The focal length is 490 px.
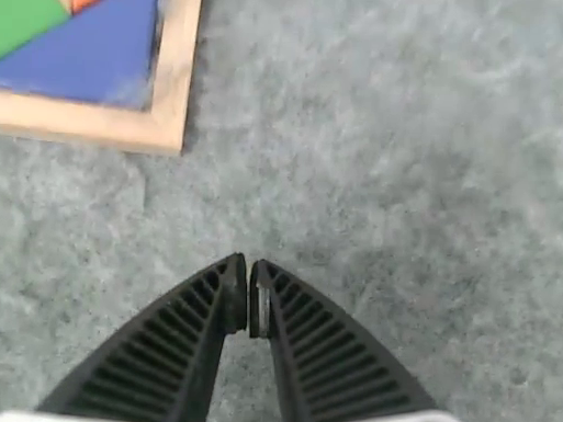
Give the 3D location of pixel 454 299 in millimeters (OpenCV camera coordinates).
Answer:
(57, 29, 164)

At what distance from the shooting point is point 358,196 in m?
0.164

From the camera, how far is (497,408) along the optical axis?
6.30 inches

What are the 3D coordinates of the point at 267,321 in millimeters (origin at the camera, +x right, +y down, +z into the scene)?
(-3, 27, 122)

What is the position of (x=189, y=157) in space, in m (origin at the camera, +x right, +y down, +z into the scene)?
(-0.029, -0.017, 0.154)

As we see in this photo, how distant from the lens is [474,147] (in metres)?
0.176

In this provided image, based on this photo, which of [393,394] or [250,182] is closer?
[393,394]

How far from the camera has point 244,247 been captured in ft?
0.503

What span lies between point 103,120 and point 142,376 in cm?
8.5

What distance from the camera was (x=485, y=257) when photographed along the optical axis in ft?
0.555

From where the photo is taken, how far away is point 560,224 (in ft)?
0.582

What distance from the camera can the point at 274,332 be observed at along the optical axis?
0.111 metres

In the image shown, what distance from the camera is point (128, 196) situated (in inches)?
5.84

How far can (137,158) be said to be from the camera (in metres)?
0.150

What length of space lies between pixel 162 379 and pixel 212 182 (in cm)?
7.6

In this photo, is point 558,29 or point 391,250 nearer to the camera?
point 391,250

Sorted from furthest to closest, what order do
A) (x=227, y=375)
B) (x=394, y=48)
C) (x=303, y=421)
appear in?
(x=394, y=48)
(x=227, y=375)
(x=303, y=421)

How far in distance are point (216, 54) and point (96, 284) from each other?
0.081 meters

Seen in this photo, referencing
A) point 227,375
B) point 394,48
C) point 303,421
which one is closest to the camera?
point 303,421

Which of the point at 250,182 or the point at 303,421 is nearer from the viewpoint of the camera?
the point at 303,421

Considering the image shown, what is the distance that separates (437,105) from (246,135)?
0.071 meters

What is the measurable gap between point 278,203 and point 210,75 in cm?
4.8

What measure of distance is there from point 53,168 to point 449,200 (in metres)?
0.127
